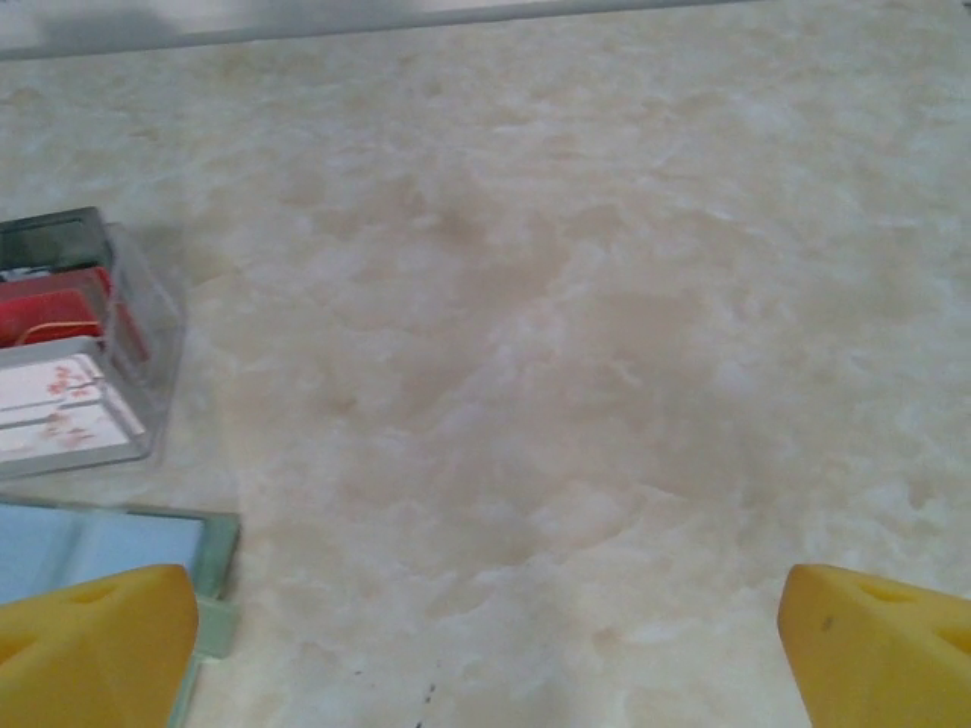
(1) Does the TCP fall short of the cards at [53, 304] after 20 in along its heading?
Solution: Nope.
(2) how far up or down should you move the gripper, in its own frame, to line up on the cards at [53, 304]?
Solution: Down by 0.9 in.
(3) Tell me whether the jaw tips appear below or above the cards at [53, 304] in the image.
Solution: Below.
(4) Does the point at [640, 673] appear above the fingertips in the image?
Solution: Nope.
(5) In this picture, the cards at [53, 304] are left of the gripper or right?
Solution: left
